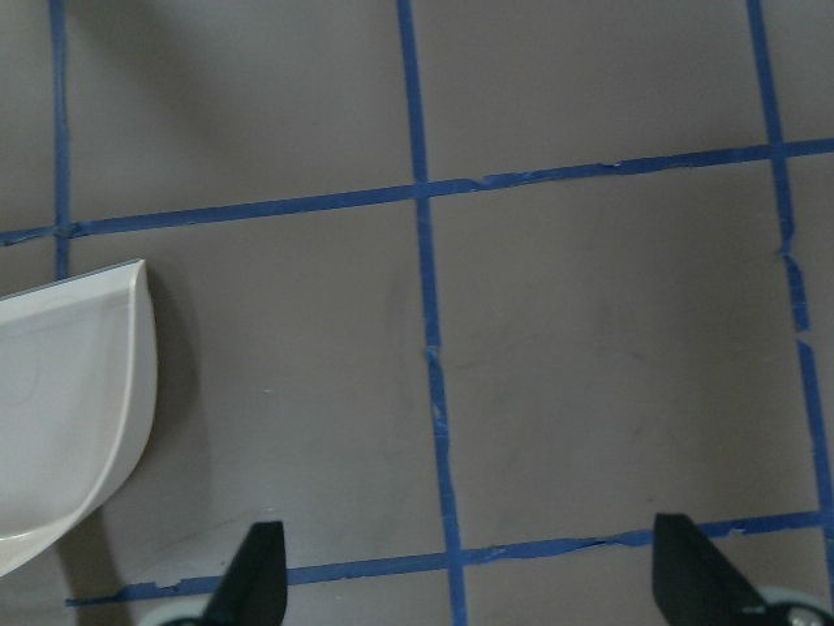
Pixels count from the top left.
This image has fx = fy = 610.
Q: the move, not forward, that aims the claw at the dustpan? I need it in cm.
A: Left by 23.7 centimetres; up by 2.0 centimetres
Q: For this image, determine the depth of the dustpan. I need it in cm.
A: About 39.2 centimetres
